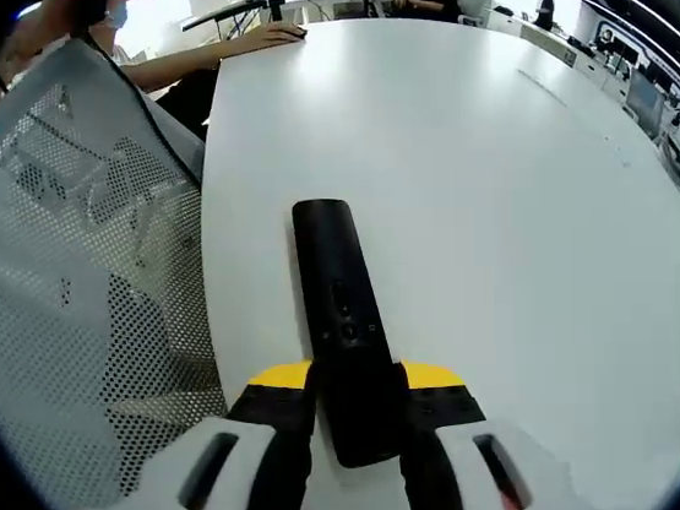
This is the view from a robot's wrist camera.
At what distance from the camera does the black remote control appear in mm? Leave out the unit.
103

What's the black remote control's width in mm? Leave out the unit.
34

